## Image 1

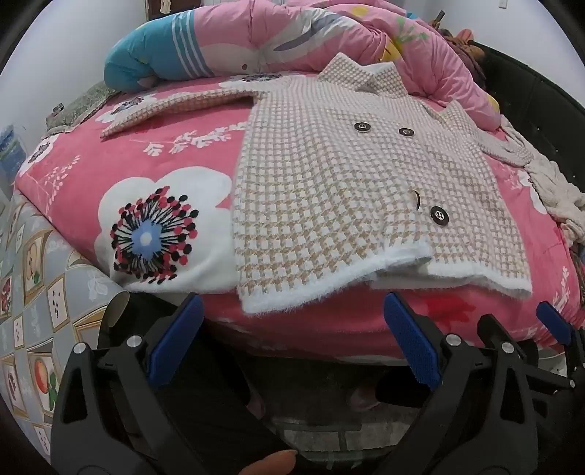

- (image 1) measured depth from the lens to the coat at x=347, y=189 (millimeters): 220
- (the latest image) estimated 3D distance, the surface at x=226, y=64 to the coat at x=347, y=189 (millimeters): 635
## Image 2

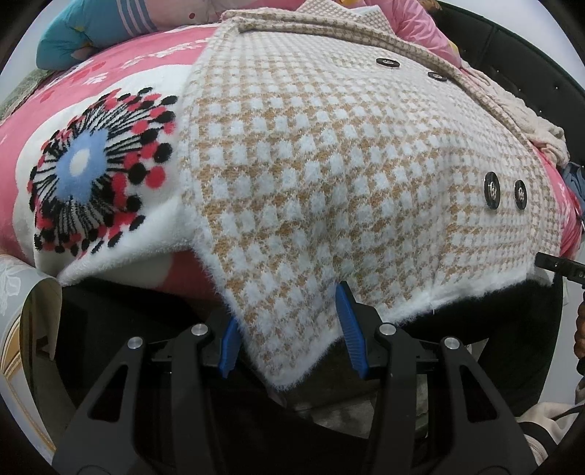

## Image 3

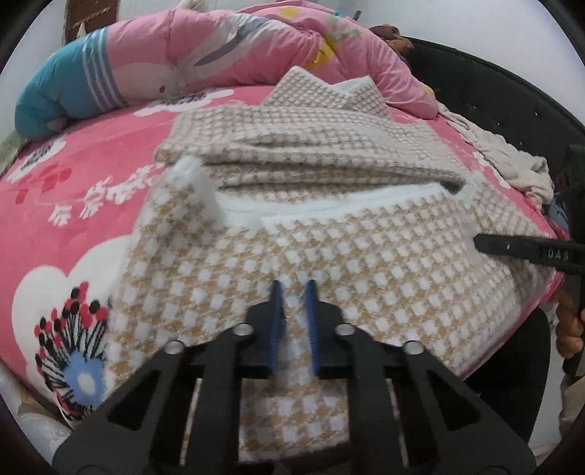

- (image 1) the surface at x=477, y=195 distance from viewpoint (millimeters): 263
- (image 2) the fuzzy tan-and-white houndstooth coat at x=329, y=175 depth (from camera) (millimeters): 97
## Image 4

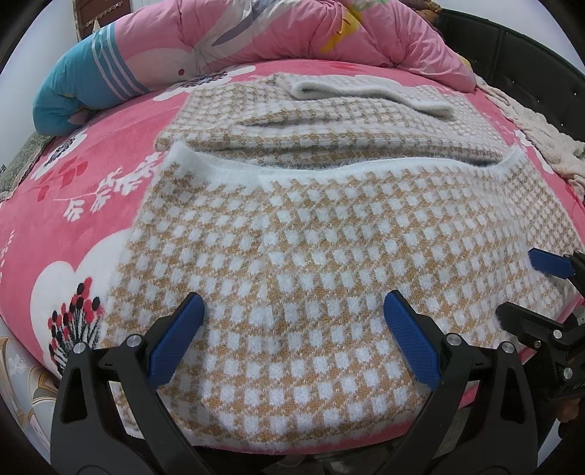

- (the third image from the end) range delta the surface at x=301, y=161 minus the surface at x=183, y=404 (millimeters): 53
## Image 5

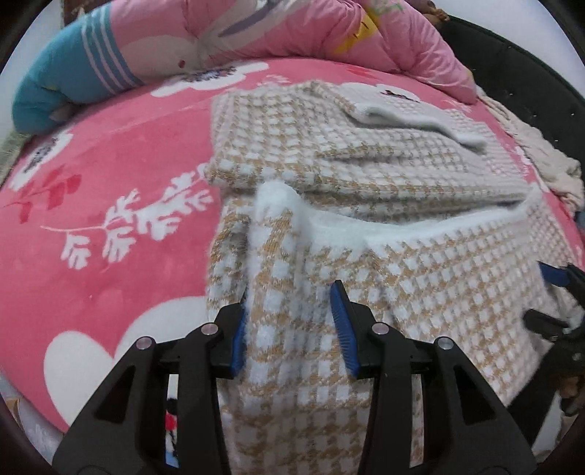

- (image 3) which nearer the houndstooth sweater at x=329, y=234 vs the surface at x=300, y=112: houndstooth sweater at x=329, y=234
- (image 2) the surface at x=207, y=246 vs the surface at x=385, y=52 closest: surface at x=207, y=246
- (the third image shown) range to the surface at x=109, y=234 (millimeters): 141
